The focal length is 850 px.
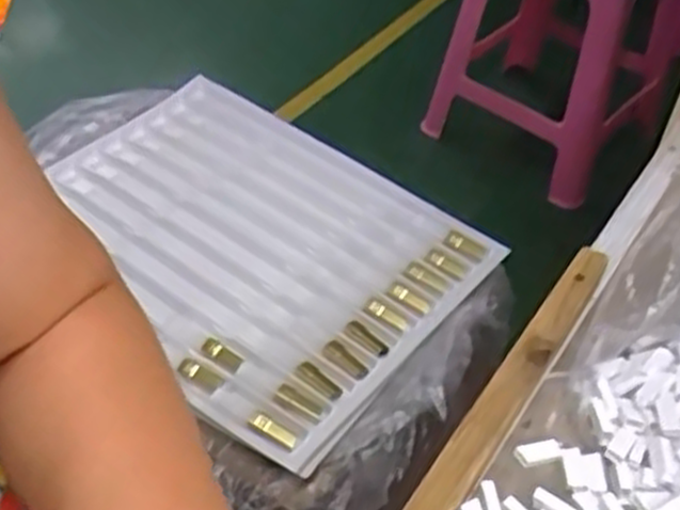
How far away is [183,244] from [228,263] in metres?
0.05

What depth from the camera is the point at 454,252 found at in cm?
80.9

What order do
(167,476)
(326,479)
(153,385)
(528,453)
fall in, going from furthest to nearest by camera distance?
(326,479) → (528,453) → (153,385) → (167,476)

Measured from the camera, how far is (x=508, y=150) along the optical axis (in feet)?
5.58

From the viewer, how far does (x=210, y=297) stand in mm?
749

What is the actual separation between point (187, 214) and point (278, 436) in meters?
0.27

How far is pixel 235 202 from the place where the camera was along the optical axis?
0.85 meters

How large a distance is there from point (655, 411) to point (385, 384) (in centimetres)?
29.5

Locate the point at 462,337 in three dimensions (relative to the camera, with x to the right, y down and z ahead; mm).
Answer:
(107, 72, 739)

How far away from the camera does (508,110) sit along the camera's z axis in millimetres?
1666

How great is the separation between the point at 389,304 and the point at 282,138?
0.865 feet

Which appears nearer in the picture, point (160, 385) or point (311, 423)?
point (160, 385)

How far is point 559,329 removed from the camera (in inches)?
19.26

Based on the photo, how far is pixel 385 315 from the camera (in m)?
0.74

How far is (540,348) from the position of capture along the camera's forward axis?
467mm

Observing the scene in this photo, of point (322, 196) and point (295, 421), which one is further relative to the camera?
point (322, 196)

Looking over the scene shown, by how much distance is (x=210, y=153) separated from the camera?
2.939 feet

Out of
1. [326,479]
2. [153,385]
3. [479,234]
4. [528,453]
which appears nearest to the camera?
[153,385]

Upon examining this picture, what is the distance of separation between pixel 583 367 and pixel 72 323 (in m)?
0.28

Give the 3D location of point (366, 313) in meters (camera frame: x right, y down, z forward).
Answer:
(0.023, 0.051, 0.743)

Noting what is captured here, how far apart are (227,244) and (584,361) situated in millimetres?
407

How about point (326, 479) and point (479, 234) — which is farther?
point (479, 234)

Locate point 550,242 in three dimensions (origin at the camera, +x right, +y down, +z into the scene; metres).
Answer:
(0.416, -0.024, 1.677)
